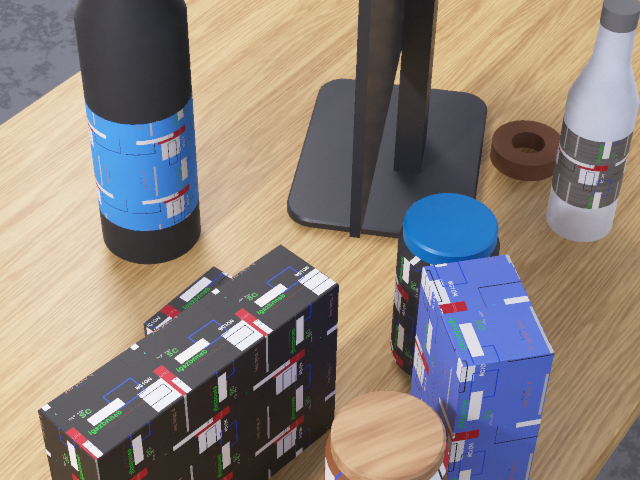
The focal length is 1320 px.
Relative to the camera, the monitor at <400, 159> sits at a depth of 122.9 centimetres.
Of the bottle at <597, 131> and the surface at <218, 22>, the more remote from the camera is the surface at <218, 22>.
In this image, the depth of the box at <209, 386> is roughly 86.2 centimetres.
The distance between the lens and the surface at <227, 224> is 119.7 centimetres.
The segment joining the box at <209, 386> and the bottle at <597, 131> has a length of 42.9 centimetres.
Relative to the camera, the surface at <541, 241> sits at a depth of 118.7 centimetres.
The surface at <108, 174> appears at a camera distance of 109.8 centimetres.
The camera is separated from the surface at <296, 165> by 125.9 centimetres.
